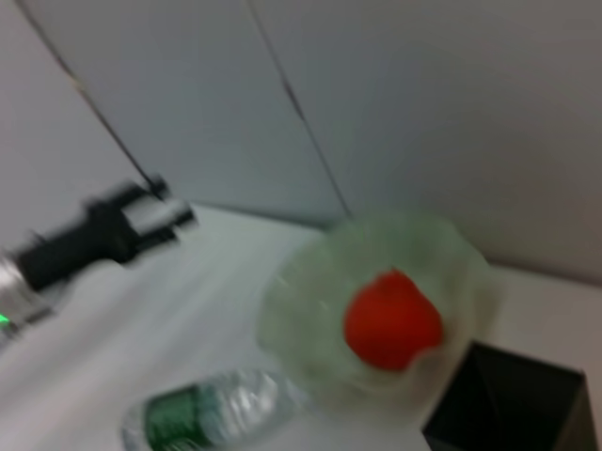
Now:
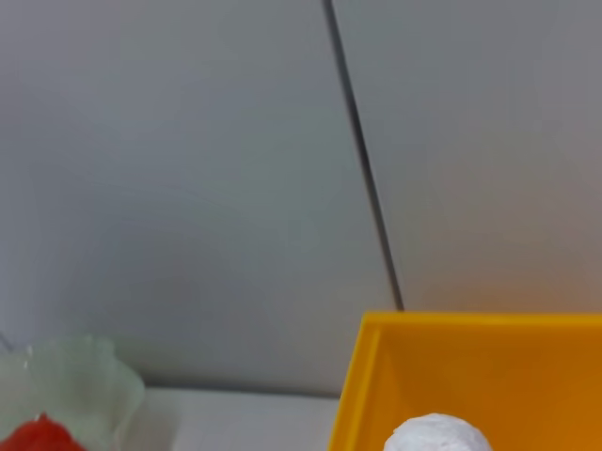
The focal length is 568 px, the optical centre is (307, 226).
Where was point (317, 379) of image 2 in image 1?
out of view
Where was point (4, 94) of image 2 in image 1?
[418, 19]
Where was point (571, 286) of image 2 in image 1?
out of view
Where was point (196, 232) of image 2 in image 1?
[567, 149]
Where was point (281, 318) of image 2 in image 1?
out of view
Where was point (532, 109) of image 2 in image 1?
out of view
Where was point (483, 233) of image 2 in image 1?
out of view
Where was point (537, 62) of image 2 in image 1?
out of view
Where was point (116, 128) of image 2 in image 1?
[519, 53]
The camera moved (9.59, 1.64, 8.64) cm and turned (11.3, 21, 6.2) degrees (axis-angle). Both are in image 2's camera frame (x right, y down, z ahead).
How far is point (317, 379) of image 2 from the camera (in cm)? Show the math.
Same point in image 1: out of view, so can't triangulate
Depth ≈ 42.7 cm
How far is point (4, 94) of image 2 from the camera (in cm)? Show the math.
Same point in image 1: (418, 19)
Lens distortion: small
Without the rotation = (418, 19) rotated by (-11.3, -21, -6.2) degrees = (191, 140)
Parallax in x = 191 − 4 = 187 px
Pixels from centre = 191 − 307 = -116 px
Depth = (focal length × move right − pixels from centre × move ahead) / parallax = (568 × 9.59 − (-116) × 8.64) / 187 = (5447.12 − (-1002.24)) / 187 = 6449.36 / 187 = 34.5 cm
